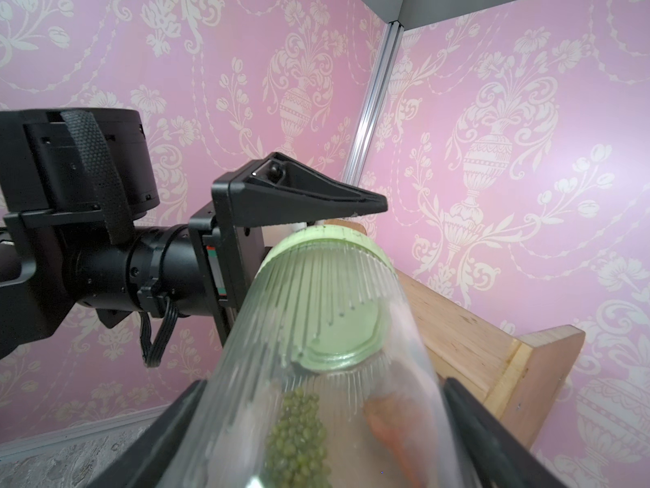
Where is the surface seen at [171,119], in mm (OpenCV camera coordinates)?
(-282, -212, 492)

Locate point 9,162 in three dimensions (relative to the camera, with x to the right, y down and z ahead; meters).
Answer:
(-0.164, -0.040, 0.138)

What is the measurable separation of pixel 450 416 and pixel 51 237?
222mm

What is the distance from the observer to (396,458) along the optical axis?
0.059 m

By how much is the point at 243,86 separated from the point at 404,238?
1.502 feet

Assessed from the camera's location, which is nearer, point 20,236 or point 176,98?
point 20,236

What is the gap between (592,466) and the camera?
0.377 meters

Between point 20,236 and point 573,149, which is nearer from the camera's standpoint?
point 20,236

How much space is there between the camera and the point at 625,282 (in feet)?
1.207

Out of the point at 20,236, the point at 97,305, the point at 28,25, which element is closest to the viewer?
the point at 20,236

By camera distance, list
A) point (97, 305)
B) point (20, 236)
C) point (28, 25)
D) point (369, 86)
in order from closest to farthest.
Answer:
1. point (20, 236)
2. point (97, 305)
3. point (28, 25)
4. point (369, 86)

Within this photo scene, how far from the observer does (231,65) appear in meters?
0.519

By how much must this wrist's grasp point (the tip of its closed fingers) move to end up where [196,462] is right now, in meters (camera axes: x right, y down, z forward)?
(-0.025, -0.009, -0.042)

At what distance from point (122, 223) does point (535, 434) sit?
47.4 centimetres

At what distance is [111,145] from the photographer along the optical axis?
0.490 ft

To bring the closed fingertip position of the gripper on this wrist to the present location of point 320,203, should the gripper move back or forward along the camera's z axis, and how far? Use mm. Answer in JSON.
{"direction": "forward", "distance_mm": 41}

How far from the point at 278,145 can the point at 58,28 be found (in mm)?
378

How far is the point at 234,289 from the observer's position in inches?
5.92

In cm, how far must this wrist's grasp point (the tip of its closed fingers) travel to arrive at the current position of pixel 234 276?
7.7

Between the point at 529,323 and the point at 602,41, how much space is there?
40.6cm

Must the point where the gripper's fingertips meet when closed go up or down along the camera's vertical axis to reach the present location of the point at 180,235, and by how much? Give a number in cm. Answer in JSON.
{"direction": "up", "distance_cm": 5.4}

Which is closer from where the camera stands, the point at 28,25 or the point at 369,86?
the point at 28,25

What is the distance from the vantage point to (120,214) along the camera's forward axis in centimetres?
15.6

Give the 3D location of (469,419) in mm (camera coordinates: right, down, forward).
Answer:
(40, 45, 77)

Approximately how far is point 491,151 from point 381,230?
277 millimetres

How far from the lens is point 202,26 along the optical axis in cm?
47.3

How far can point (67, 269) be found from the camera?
0.554ft
